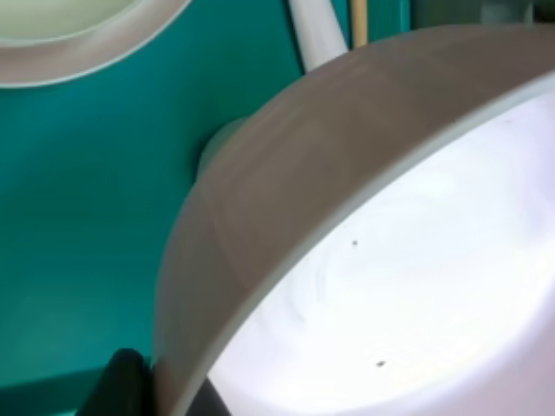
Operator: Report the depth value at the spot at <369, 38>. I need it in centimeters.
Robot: 29.5 cm
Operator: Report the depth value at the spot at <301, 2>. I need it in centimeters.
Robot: 27.2 cm
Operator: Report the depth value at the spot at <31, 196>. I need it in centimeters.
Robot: 24.9 cm
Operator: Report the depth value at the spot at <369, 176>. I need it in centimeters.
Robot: 6.5 cm
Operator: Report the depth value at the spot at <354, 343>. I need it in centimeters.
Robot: 14.0 cm
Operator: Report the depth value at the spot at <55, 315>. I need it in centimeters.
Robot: 26.7 cm
